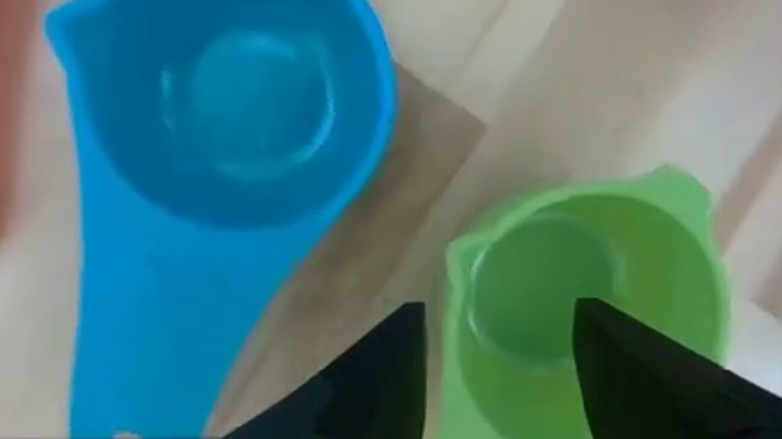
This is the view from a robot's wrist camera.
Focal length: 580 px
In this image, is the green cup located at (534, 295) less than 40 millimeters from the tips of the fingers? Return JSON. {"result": false}
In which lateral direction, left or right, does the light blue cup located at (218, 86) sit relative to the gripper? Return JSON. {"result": "left"}
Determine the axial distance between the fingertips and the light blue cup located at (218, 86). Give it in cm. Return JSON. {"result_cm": 5.4}
